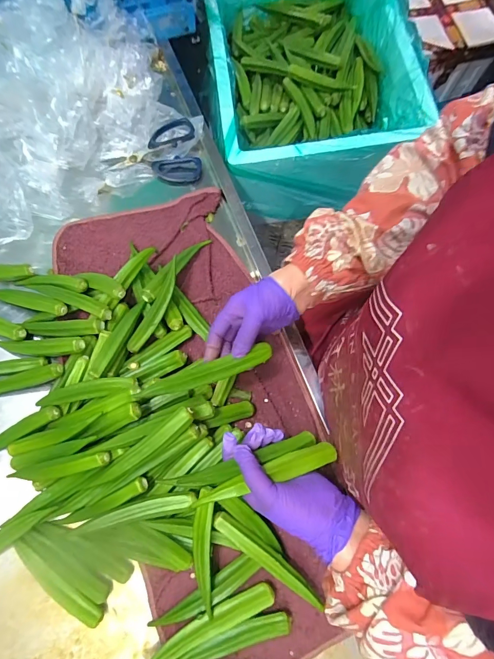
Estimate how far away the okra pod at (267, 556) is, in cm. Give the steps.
Opposite edges: (215, 518), (322, 605)
Physical size ≈ 15.8 cm
Size in the image = √((322 - 215)² + (605 - 518)²) = 138 px
Focal length ≈ 360 px
Distance = focal length · physical size / size in the image = 360 · 15.8 / 138 = 41.2 cm
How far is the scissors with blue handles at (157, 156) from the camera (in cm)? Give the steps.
Opposite edges: (102, 160), (202, 160)
Physical size ≈ 16.3 cm
Size in the image = 202 - 102 = 100 px
Distance = focal length · physical size / size in the image = 360 · 16.3 / 100 = 58.7 cm
